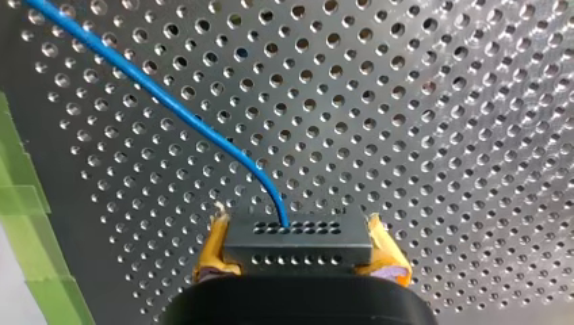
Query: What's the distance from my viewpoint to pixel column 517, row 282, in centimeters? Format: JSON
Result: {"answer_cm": 35.7}
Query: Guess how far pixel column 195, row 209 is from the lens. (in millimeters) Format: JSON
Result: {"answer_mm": 319}
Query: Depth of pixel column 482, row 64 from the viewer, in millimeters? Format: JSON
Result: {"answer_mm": 268}
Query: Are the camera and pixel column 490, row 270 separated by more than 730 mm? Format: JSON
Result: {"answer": false}
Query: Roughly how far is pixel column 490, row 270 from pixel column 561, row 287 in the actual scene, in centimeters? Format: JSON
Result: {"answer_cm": 7.4}
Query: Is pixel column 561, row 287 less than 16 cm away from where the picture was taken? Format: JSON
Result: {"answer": false}
